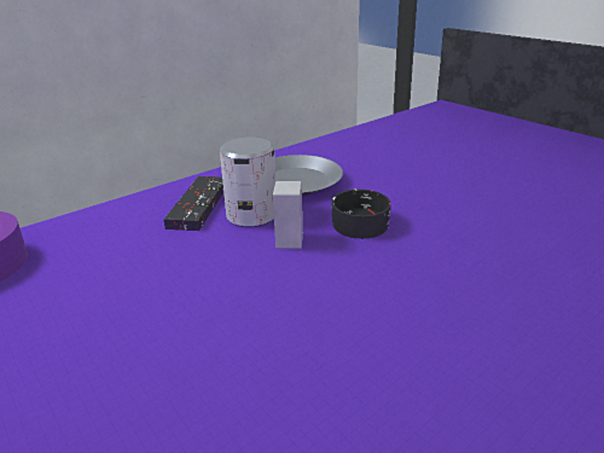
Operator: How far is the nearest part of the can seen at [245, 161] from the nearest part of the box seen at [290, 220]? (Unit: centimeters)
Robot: 2.8
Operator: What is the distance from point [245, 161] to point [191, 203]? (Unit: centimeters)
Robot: 13.3
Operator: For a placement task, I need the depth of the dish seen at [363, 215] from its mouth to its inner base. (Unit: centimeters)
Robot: 2.9
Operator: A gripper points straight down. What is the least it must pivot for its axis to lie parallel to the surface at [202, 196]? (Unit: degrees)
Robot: 90
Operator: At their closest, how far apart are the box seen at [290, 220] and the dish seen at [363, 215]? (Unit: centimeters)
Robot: 4.3
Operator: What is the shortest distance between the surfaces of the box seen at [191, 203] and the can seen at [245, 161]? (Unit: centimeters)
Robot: 2.6
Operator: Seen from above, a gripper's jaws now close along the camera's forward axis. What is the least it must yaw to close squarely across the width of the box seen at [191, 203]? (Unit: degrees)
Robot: 82
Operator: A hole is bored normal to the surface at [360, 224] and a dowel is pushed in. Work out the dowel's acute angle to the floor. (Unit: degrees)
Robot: 2
